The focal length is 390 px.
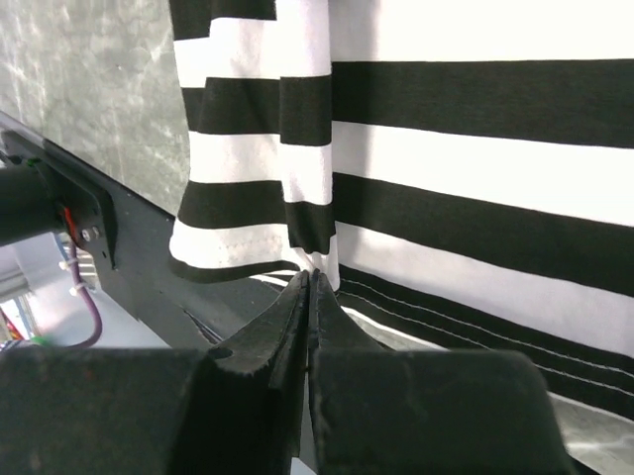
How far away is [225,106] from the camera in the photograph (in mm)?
145

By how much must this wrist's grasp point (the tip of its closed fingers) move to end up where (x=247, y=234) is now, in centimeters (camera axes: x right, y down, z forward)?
(-2.7, -1.9, 1.3)

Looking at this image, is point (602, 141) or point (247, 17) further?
point (247, 17)

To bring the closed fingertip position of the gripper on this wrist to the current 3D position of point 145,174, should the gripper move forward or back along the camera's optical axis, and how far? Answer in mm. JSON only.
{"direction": "forward", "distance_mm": 99}

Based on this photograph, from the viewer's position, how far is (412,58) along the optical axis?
11.6cm

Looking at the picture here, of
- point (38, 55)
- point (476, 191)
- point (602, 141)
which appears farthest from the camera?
point (38, 55)

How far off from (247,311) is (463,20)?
17.5 centimetres

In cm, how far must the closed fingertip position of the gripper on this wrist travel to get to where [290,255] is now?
2.2

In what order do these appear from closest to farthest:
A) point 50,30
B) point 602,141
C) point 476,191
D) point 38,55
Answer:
point 602,141 < point 476,191 < point 50,30 < point 38,55

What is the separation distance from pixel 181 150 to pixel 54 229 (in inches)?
8.22

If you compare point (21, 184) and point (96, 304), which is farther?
point (96, 304)

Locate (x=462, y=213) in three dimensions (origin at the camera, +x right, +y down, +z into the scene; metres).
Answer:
(0.044, -0.007, 0.124)

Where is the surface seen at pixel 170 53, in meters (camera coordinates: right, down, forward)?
(-0.075, -0.089, 0.188)

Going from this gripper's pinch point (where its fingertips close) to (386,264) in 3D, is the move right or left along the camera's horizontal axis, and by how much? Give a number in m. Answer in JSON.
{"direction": "right", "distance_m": 0.029}

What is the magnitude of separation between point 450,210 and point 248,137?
3.16 inches

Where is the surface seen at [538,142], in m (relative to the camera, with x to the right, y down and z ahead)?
(0.057, -0.025, 0.103)

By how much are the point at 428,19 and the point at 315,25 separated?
3.3 centimetres

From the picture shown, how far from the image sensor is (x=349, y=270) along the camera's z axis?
16.3cm

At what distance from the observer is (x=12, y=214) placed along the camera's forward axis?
0.305m

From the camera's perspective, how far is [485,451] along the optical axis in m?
0.029

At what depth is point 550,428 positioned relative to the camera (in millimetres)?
30

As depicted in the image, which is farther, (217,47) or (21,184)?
(21,184)

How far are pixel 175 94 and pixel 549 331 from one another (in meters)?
0.194

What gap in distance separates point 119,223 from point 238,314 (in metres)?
0.139

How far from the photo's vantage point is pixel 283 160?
0.462 ft

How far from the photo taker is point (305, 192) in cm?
14.1

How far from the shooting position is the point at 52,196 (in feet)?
1.062
